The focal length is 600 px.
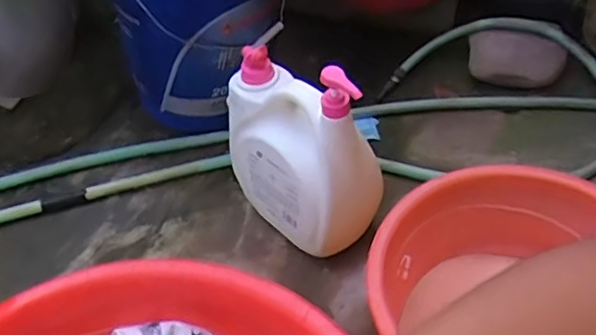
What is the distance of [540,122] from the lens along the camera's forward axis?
1.040 meters

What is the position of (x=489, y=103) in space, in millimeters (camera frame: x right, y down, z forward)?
(343, -114, 1073)

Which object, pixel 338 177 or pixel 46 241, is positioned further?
pixel 46 241

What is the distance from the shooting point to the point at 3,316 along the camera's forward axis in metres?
0.651

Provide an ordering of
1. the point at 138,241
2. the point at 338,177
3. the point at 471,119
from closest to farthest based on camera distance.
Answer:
1. the point at 338,177
2. the point at 138,241
3. the point at 471,119

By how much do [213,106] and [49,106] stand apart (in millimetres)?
331

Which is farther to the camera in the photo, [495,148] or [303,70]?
[303,70]

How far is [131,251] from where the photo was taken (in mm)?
938

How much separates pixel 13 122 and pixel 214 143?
1.330 ft

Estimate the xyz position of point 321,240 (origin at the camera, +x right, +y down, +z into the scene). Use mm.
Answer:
(33, 102, 841)

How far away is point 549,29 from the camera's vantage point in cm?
110.1

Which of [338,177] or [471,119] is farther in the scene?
[471,119]

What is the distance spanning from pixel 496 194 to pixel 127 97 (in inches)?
28.31

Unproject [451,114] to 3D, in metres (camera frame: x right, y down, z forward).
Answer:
(0.275, -0.095, 1.078)

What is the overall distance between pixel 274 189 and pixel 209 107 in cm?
26.9

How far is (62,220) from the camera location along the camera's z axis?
993 millimetres

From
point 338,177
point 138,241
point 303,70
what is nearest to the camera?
point 338,177

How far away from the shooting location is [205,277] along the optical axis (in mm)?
682

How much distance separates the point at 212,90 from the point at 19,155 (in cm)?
35.6

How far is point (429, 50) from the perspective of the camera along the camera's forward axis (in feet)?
3.736

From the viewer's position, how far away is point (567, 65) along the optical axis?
1.064m

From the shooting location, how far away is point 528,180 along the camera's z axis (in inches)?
32.24

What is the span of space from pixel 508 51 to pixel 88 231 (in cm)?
80.8
